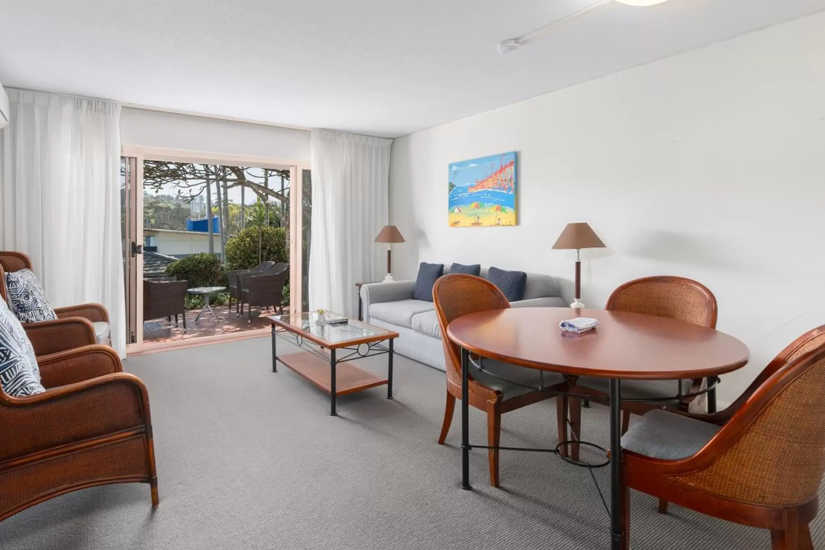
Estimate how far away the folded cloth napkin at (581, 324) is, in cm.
199.1
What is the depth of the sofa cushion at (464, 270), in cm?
449.6
